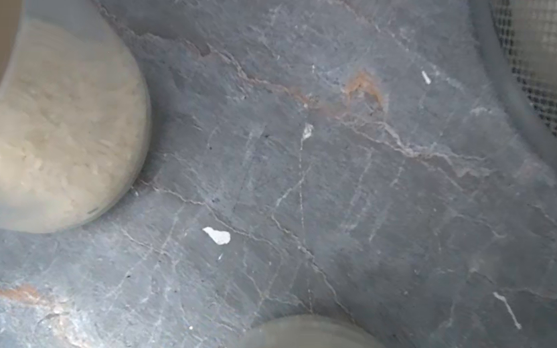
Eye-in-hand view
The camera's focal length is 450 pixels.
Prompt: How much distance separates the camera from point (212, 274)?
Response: 18.1 centimeters

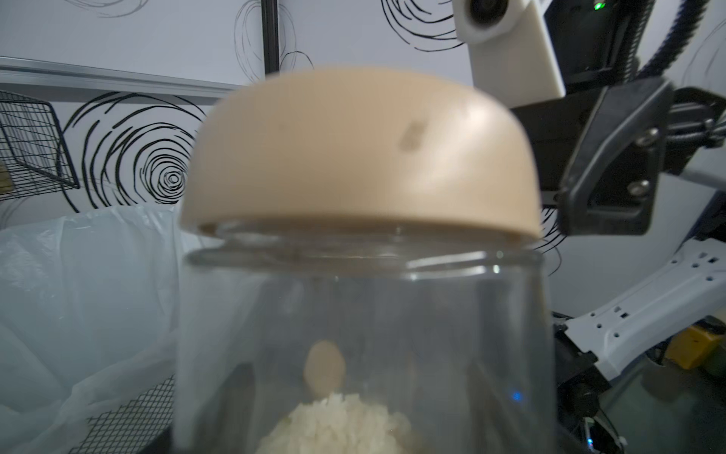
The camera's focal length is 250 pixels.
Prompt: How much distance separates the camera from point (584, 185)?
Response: 9.2 centimeters

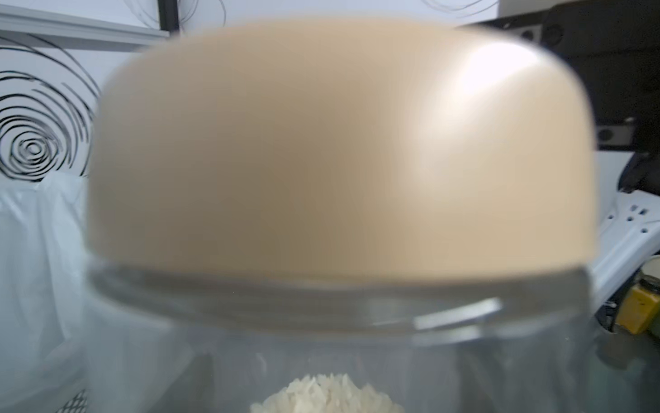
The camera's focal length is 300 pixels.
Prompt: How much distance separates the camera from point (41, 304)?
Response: 28.2 centimeters

